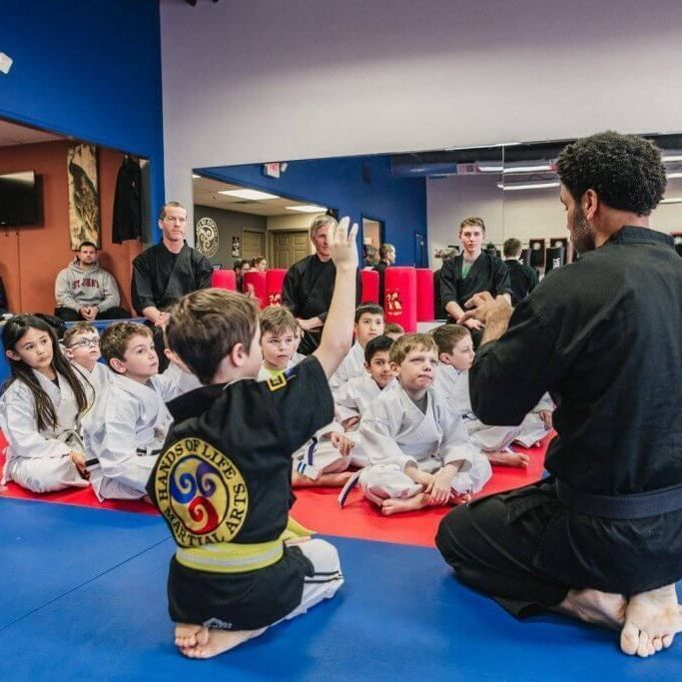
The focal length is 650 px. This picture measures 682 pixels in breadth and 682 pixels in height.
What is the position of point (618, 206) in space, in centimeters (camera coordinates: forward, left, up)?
(203, -87, 42)

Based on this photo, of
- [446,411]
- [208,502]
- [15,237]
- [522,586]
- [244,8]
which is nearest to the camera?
[208,502]

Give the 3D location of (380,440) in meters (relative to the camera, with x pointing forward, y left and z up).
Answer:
(3.47, -0.21, -0.53)

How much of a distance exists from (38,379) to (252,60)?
4661 mm

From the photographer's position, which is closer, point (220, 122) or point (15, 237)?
point (220, 122)

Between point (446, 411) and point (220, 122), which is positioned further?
point (220, 122)

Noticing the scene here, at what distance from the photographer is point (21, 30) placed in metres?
5.96

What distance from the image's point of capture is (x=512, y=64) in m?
6.25

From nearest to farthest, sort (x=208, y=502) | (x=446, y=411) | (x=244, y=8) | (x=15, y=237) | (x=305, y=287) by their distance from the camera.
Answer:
(x=208, y=502), (x=446, y=411), (x=305, y=287), (x=244, y=8), (x=15, y=237)

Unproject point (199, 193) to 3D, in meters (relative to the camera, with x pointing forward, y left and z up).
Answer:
(7.54, 1.65, 1.72)

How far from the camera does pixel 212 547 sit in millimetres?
1949

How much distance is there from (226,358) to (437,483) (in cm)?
166

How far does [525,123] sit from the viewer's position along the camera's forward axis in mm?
6254

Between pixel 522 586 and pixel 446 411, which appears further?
pixel 446 411

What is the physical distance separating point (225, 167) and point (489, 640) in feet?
20.5

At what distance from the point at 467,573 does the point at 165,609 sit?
109 cm

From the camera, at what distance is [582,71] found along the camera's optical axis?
6.05m

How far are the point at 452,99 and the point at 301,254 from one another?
2.36 meters

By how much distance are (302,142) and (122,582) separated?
5492mm

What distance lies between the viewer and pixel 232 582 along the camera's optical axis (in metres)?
1.95

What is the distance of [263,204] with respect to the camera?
7.49 metres

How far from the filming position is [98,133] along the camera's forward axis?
678 centimetres

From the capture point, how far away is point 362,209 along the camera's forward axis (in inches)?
270
